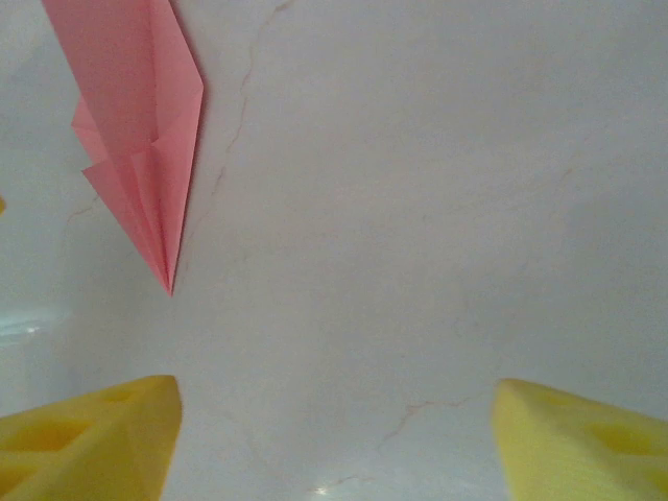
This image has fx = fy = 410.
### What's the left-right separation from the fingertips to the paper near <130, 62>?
Left: 0.13m

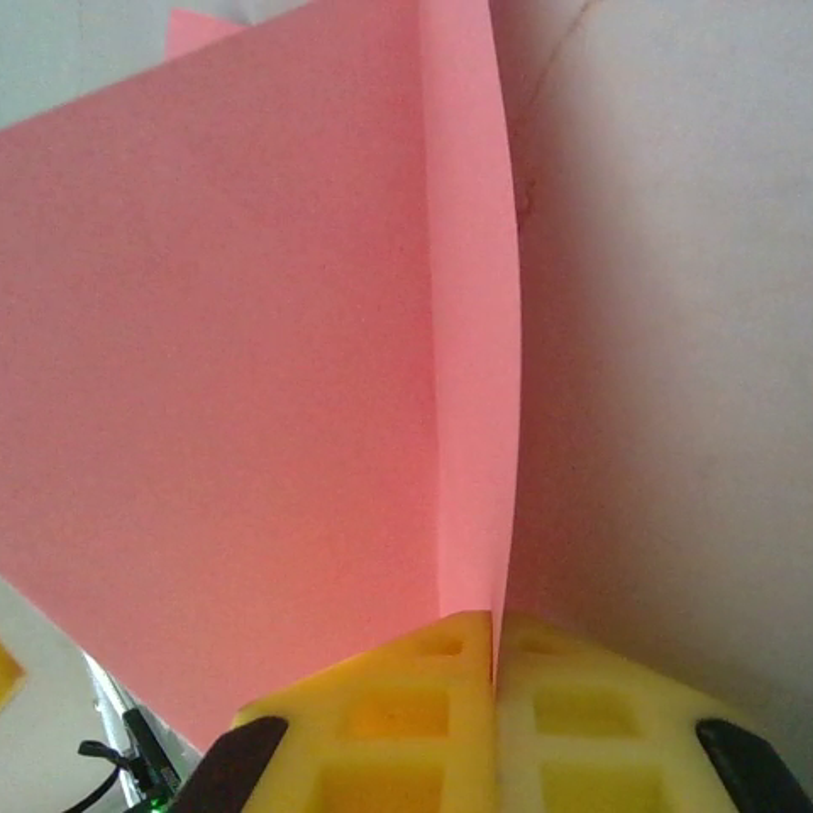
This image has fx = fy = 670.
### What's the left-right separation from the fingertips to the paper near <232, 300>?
Left: 0.04m

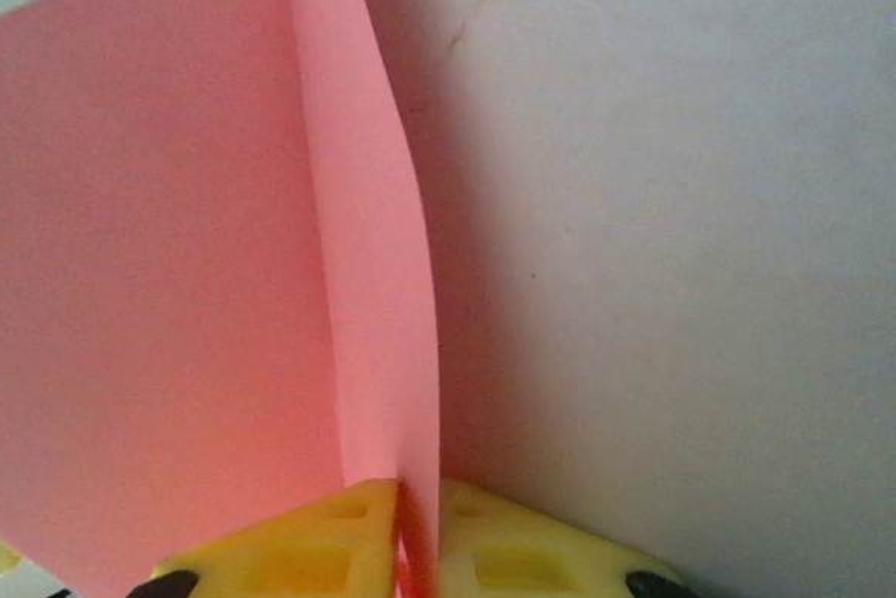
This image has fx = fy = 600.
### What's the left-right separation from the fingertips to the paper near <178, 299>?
Left: 0.04m

